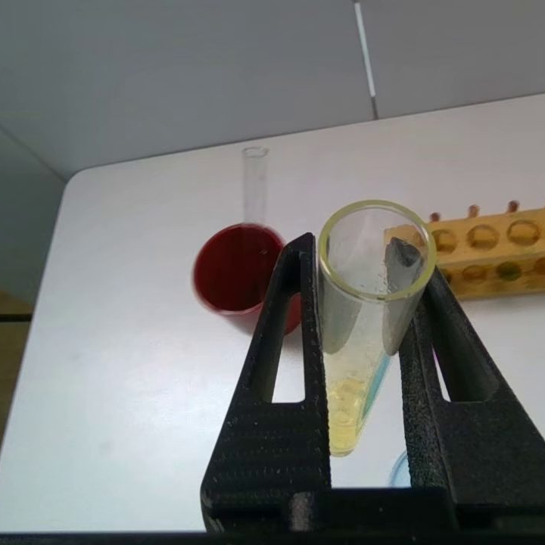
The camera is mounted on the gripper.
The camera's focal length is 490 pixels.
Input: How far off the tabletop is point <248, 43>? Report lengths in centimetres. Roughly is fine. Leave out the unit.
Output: 14
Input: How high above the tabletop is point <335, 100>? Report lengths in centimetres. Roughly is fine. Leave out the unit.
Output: 4
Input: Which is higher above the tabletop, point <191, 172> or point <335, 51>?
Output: point <335, 51>
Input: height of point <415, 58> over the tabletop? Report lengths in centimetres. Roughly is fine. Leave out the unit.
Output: 8
